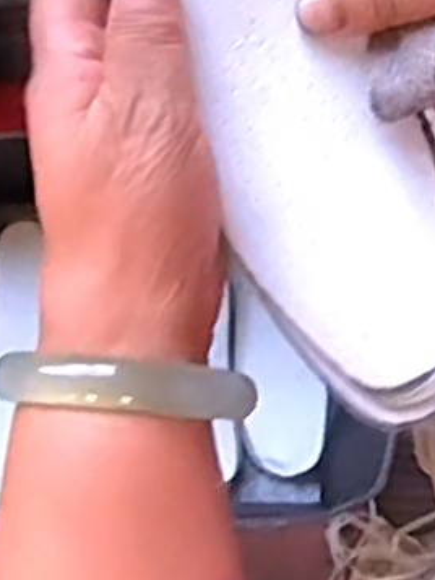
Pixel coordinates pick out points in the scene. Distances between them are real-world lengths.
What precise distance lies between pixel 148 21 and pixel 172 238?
62 millimetres

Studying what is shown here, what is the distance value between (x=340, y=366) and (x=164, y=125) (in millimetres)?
93

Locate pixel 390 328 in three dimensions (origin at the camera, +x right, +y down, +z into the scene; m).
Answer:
(0.053, 0.012, 0.296)

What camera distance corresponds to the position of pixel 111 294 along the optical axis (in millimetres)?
263

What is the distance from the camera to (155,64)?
265mm

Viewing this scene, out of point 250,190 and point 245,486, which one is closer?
point 250,190

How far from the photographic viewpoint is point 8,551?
270 mm

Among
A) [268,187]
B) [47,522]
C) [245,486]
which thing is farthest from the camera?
[245,486]

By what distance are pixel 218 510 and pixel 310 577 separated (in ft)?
1.699

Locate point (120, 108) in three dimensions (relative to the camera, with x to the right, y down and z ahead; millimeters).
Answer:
(-27, -50, 262)

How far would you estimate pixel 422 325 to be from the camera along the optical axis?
29.6cm

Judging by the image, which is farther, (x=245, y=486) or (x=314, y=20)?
(x=245, y=486)

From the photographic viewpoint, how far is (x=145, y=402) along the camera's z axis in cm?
26.7

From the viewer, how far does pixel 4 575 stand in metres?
0.269

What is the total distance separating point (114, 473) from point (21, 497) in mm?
28

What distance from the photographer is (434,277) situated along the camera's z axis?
11.73 inches

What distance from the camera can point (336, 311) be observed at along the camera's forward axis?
29.5cm

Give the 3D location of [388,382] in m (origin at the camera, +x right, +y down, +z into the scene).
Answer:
(0.052, 0.028, 0.295)

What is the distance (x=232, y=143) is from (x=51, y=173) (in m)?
0.059

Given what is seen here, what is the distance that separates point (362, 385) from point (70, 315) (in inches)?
3.60

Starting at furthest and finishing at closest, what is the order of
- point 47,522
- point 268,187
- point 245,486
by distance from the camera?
point 245,486 > point 268,187 > point 47,522

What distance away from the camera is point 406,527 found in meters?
0.748
